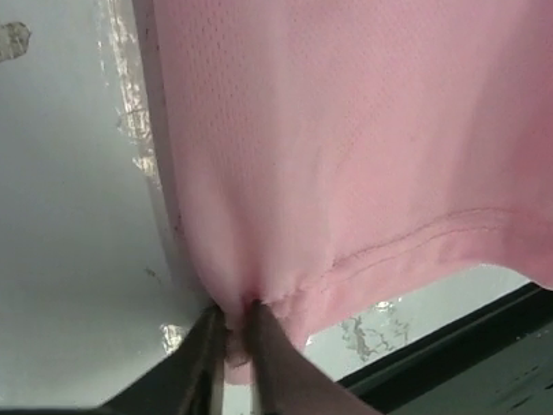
Operator: Of the spot at pixel x=542, y=257 and the pink t-shirt at x=384, y=96, which lies nearer to the camera?
Robot: the pink t-shirt at x=384, y=96
Operator: Of the spot at pixel x=231, y=414 and the spot at pixel x=548, y=367, which lies nearer to the camera?
Robot: the spot at pixel x=231, y=414
Operator: Of the spot at pixel x=333, y=149 and the spot at pixel x=19, y=174, which lies nearer to the camera?
Robot: the spot at pixel x=19, y=174
Operator: please estimate depth for the spot at pixel x=130, y=295
Robot: 5 inches
Operator: How far from the camera would you say the spot at pixel x=37, y=369 is?
Robot: 5 inches
